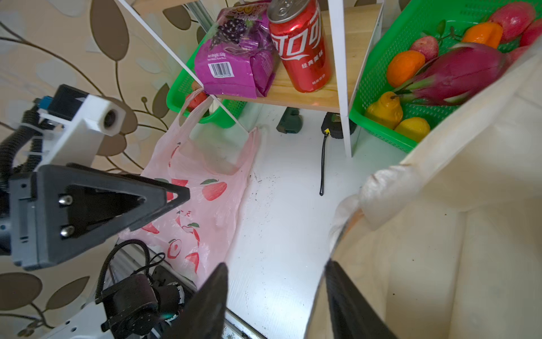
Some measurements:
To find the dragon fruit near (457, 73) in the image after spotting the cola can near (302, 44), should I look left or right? right
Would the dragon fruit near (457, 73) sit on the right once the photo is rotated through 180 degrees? no
